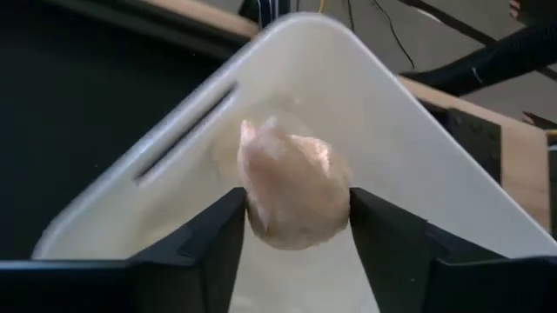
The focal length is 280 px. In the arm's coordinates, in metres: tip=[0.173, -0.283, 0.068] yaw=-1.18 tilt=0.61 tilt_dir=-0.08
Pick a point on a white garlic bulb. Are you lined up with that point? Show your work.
White garlic bulb: pixel (291, 186)
Going straight down, the gripper lands at: (304, 205)
Offset right in the picture ≈ -0.007 m
Offset up in the picture ≈ 0.007 m
Picture right, in the arm's axes = (cos(yaw), sin(yaw)) = (cos(-1.18), sin(-1.18)) = (0.381, -0.925)
Picture up, in the arm's axes = (-sin(yaw), cos(yaw)) = (0.925, 0.381)
Move = offset right * picture right + offset up * picture up = -0.007 * (0.381, -0.925) + 0.007 * (0.925, 0.381) = (0.004, 0.009) m
Target = tip + move = (0.173, -0.283) + (0.004, 0.009) = (0.177, -0.274) m
Length of the move = sqrt(0.004^2 + 0.009^2) = 0.010 m
Lined up (within 0.02 m)? 0.010 < 0.02, so yes
